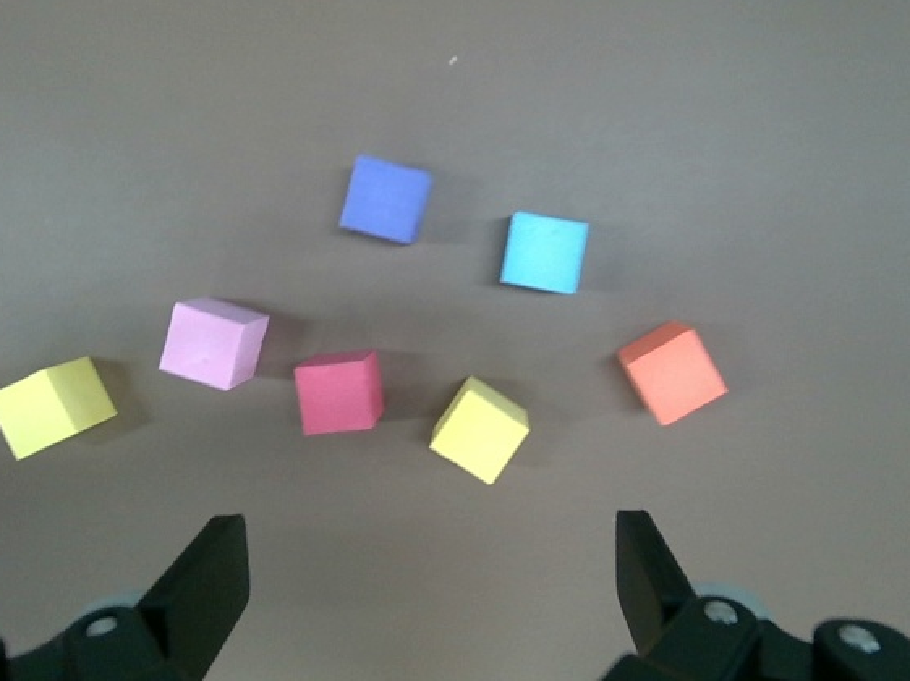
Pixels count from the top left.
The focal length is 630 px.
Question: Looking from the camera, where would a wedge on the pink block seen at (216, 337) stop it from drifting sideways into the red block seen at (669, 366), right or left?
Answer: right

Question: If you stood where the camera is, facing the same way, which way, right or left, would you turn your head to look straight at the pink block seen at (216, 337)?
Answer: left

Question: If the red block seen at (669, 366) were removed, would the number of items to the left of the gripper, from the camera's view, go down?
Answer: no

